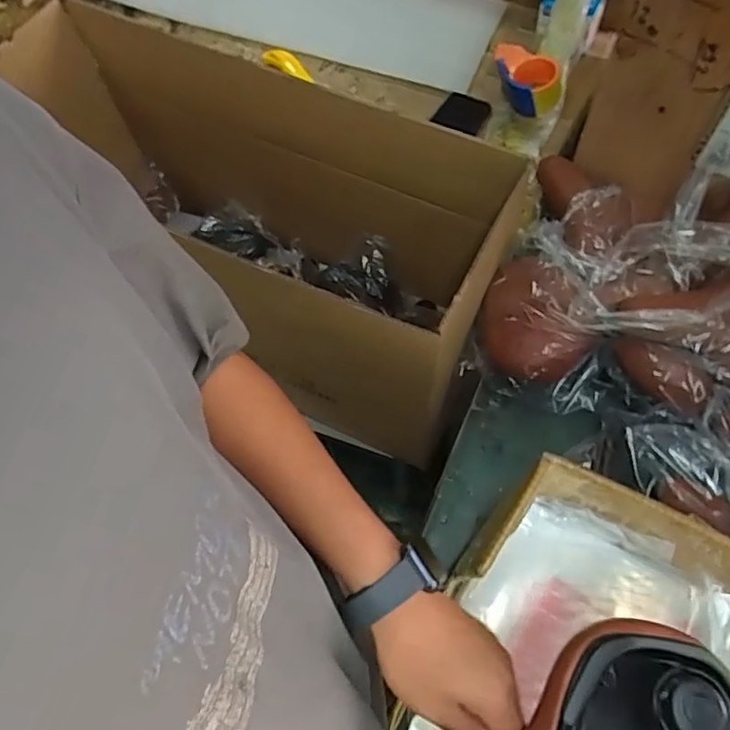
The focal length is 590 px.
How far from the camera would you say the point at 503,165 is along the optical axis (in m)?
0.790

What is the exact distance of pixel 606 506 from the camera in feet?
2.054

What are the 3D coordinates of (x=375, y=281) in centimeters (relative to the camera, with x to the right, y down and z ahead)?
(2.1, -15.1, 106.9)

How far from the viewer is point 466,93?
3.265 ft

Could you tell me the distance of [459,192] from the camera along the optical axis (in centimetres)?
87.6

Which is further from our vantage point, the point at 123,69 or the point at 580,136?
the point at 123,69

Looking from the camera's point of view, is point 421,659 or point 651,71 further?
point 651,71

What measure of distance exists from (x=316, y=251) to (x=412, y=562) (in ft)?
2.797

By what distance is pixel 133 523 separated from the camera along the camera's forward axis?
0.226 m

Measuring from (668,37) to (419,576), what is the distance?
705mm

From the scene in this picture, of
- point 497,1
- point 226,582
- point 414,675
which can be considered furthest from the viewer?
point 497,1

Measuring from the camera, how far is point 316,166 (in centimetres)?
98.0

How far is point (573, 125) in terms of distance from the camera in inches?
36.38

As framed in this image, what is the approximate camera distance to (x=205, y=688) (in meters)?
0.237

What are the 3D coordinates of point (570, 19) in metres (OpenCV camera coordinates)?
(0.331, -0.555, 0.925)

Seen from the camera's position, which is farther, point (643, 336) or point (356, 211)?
point (356, 211)

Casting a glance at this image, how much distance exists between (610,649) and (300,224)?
3.017 feet

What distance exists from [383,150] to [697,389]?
21.57 inches

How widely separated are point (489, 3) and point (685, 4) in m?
0.568

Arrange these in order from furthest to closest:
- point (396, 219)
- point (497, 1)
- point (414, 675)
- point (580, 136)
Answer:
1. point (497, 1)
2. point (396, 219)
3. point (580, 136)
4. point (414, 675)

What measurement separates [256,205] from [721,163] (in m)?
0.780

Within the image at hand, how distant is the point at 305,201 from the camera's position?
106.5 cm

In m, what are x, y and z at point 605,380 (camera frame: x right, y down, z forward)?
(0.338, 0.021, 0.811)
